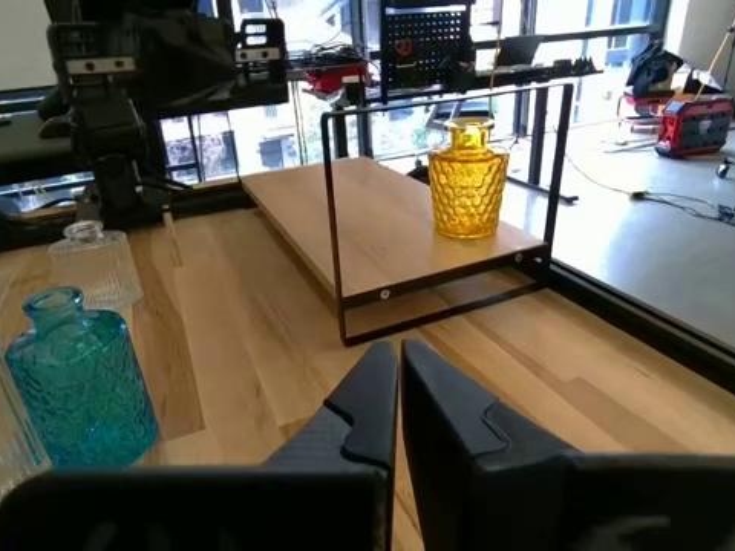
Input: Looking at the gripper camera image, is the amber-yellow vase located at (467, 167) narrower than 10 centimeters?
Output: yes
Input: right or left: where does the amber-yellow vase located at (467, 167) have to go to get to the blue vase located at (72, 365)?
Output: left
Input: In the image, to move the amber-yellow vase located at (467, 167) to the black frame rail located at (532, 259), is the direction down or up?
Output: down
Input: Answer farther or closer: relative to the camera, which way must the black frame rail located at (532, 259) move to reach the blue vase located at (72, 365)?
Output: closer
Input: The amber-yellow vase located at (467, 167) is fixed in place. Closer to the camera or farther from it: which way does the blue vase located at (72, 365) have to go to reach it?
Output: farther
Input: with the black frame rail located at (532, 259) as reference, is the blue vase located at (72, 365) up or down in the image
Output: down
